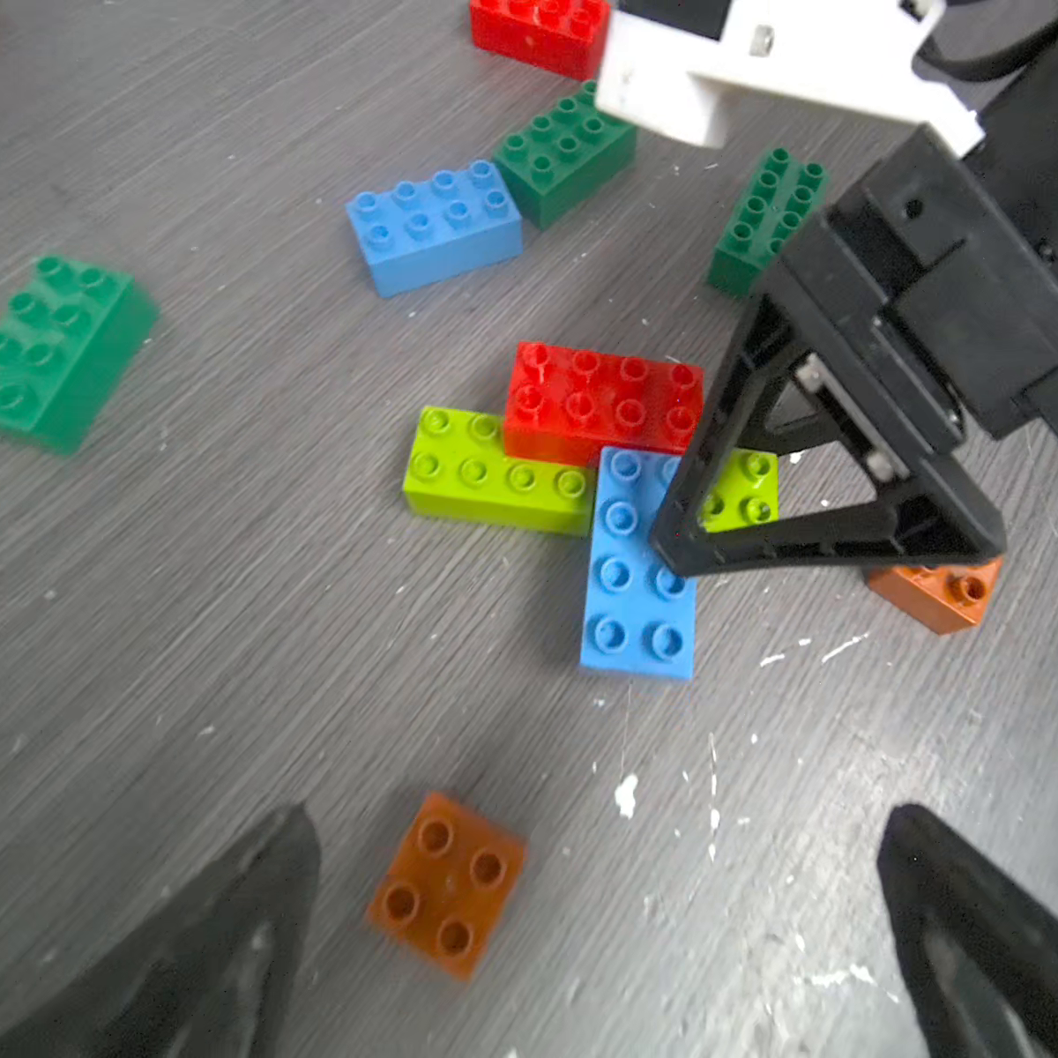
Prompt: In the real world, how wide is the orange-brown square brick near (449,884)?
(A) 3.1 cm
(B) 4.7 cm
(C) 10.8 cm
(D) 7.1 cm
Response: A

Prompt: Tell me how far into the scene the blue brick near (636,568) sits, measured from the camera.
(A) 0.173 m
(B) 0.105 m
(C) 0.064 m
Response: A

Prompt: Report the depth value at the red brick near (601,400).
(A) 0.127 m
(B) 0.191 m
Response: B

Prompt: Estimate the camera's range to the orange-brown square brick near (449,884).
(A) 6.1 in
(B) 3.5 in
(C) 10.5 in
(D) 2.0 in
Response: A

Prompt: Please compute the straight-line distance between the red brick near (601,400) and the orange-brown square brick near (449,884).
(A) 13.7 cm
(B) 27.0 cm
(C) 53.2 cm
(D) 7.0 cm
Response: A

